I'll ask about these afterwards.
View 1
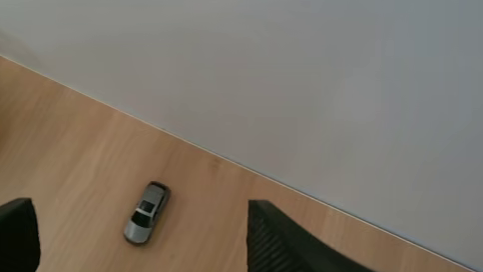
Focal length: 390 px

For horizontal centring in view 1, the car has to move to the right.
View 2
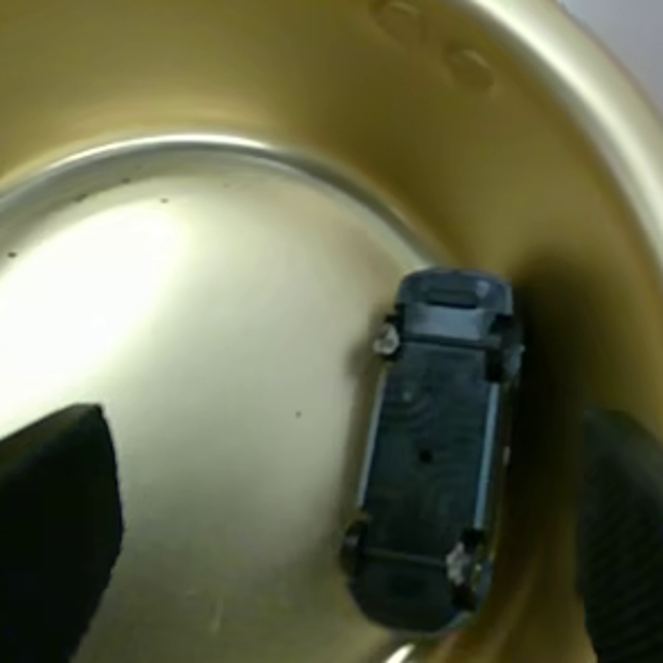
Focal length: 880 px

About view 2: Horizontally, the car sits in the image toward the right.
